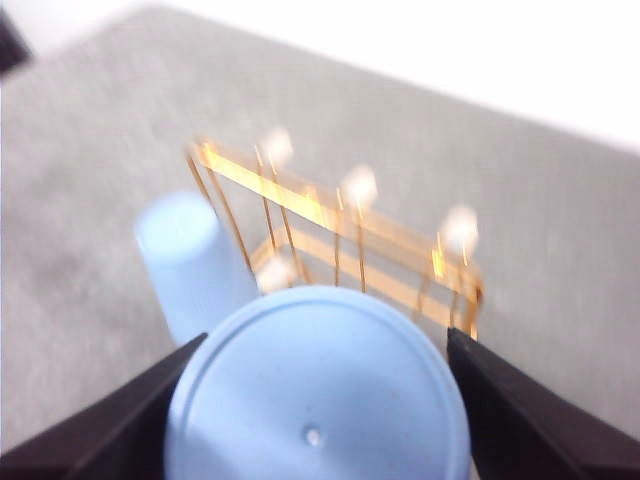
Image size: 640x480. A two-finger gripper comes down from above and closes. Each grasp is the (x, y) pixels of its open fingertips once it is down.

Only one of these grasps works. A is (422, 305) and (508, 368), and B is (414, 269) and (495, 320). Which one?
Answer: B

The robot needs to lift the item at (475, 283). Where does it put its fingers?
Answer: [[407, 256], [506, 339]]

